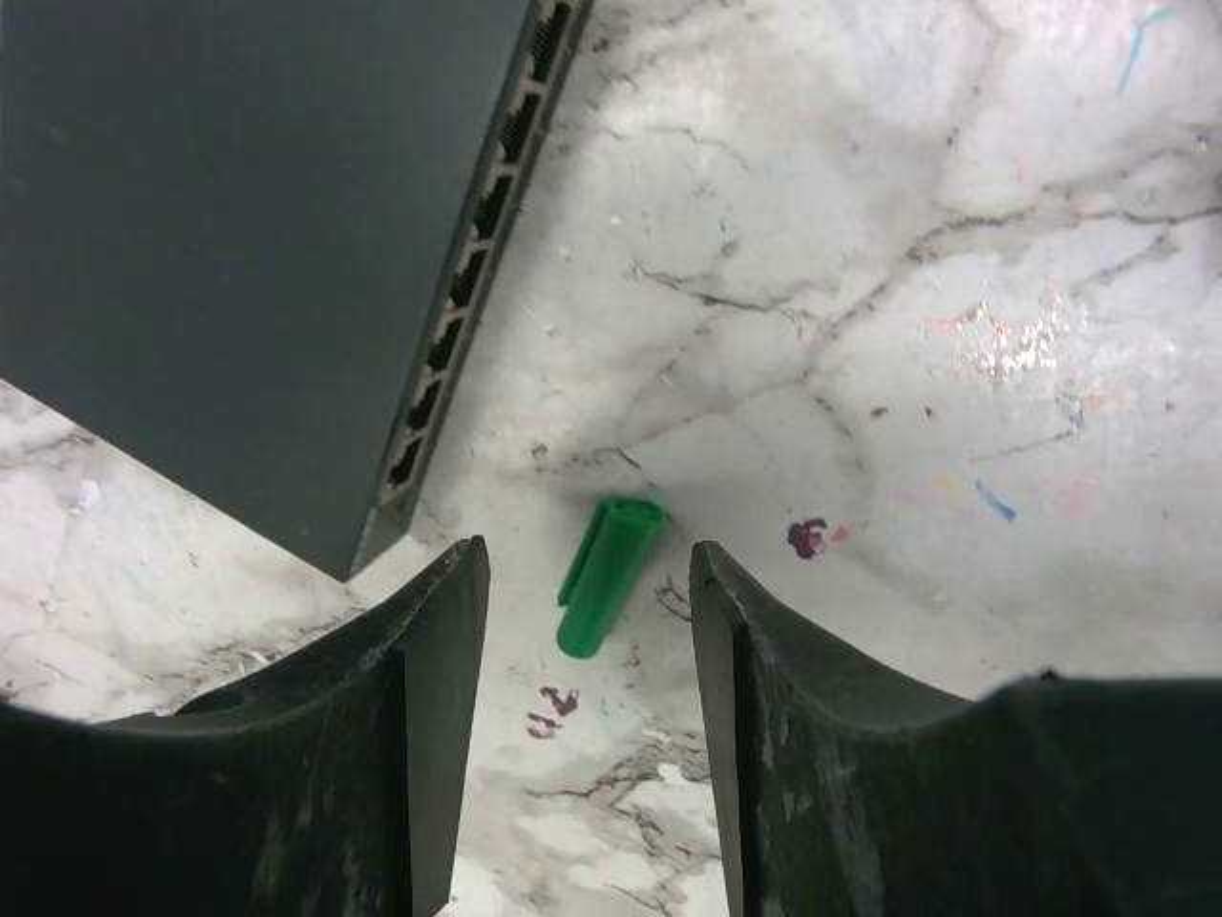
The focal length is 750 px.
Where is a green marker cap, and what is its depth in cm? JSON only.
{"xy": [608, 572], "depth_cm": 16.4}
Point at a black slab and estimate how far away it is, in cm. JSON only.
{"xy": [230, 230], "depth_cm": 14.1}
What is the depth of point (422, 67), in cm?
12.0
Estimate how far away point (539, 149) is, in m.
0.143
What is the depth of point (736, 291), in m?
0.142
